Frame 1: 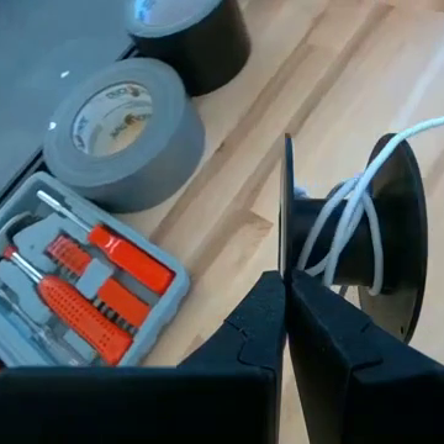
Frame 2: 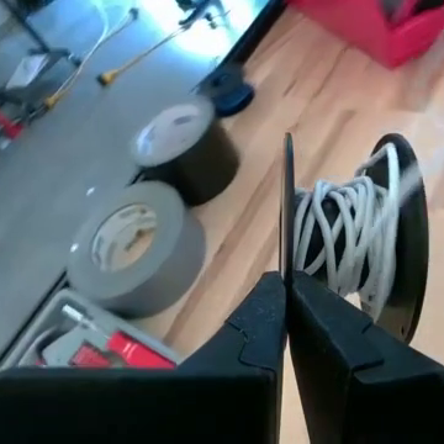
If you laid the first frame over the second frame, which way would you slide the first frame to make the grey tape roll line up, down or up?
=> down
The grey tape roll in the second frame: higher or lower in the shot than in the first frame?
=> lower
